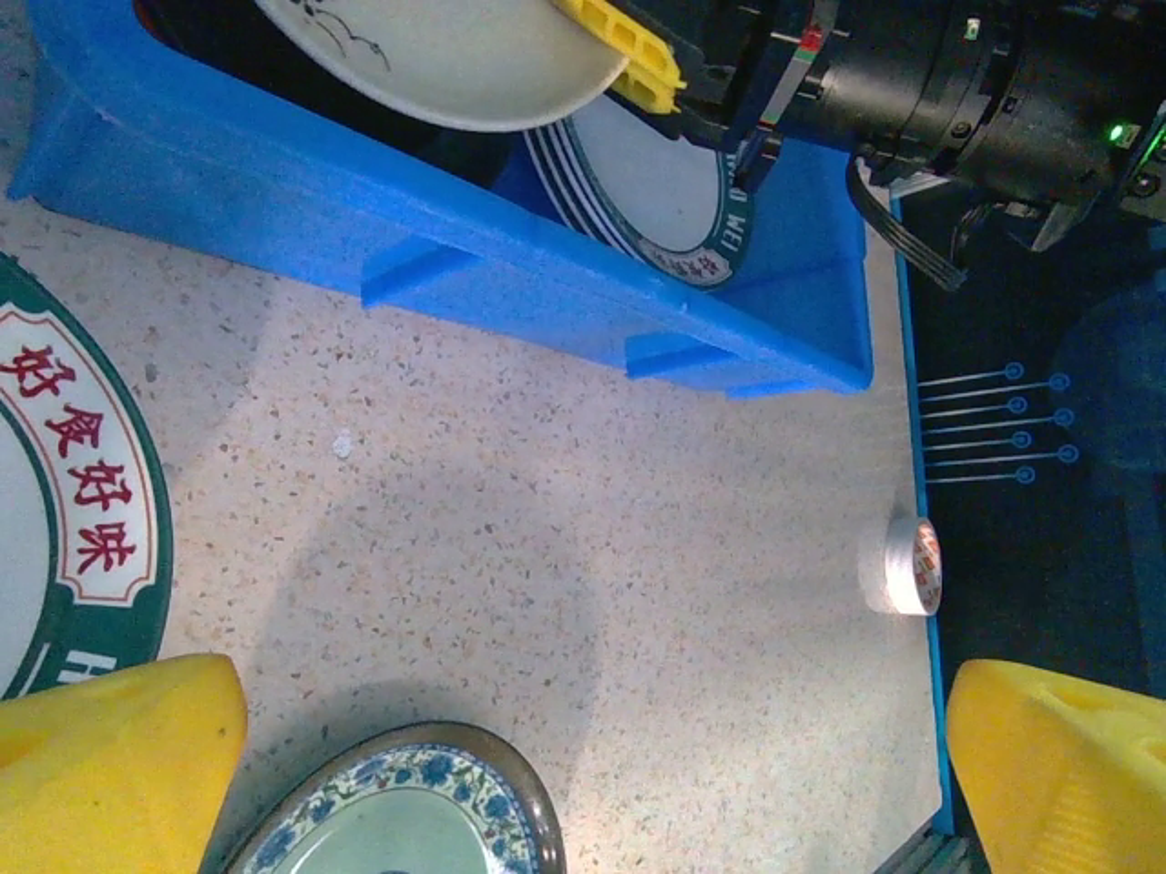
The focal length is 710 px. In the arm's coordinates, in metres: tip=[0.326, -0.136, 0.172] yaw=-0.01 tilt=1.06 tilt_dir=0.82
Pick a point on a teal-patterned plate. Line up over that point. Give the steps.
Teal-patterned plate: pixel (410, 809)
Going straight down, the gripper lands at: (176, 645)
Offset right in the picture ≈ 0.089 m
Offset up in the picture ≈ -0.059 m
Picture right, in the arm's axes = (cos(yaw), sin(yaw)) = (cos(-0.01), sin(-0.01)) = (1.000, -0.010)
Picture up, in the arm's axes = (-sin(yaw), cos(yaw)) = (0.010, 1.000)
Move = offset right × picture right + offset up × picture up = 0.089 × (1.000, -0.010) + (-0.059) × (0.010, 1.000) = (0.088, -0.060) m
Target = tip + move = (0.326, -0.136) + (0.088, -0.060) = (0.414, -0.196) m
Distance to move = √(0.088² + (-0.060)²) = 0.107 m
Lined up before the move (within 0.02 m)? 0.107 ≥ 0.02, so no
